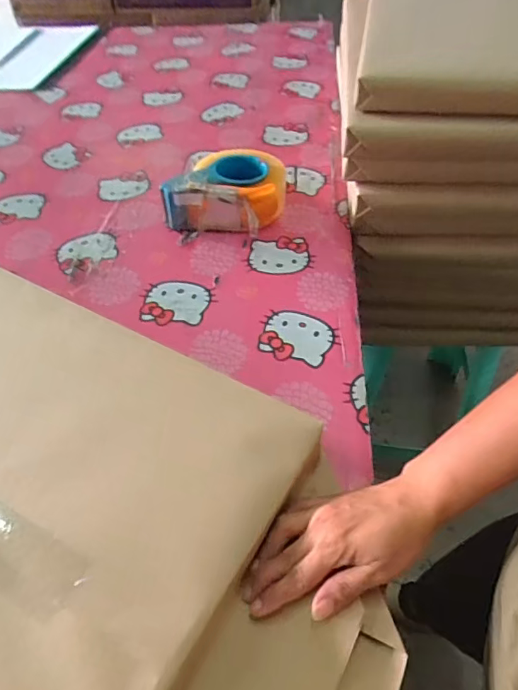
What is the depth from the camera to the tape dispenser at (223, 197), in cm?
69.2
